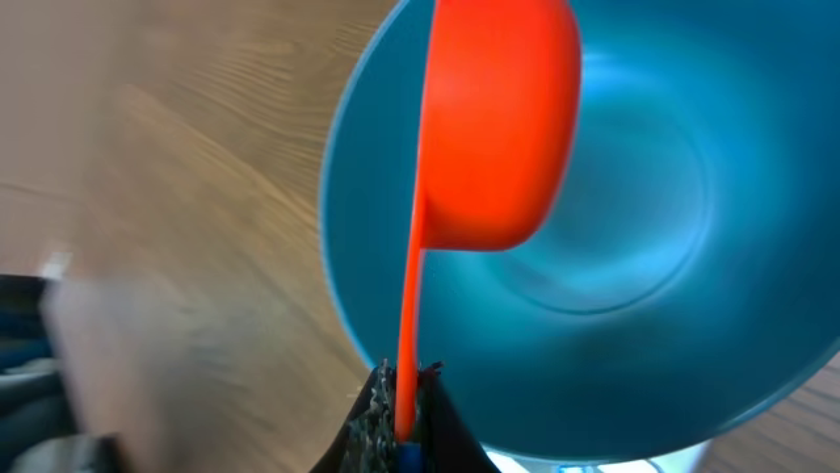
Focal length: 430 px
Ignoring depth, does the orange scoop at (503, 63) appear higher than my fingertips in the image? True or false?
True.

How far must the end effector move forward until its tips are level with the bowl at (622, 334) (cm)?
5.3

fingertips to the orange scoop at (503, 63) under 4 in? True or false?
True.

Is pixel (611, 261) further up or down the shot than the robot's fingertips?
Up.

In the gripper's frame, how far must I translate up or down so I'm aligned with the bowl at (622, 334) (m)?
down: 0.025

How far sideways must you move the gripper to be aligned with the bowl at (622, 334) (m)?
right: 0.074

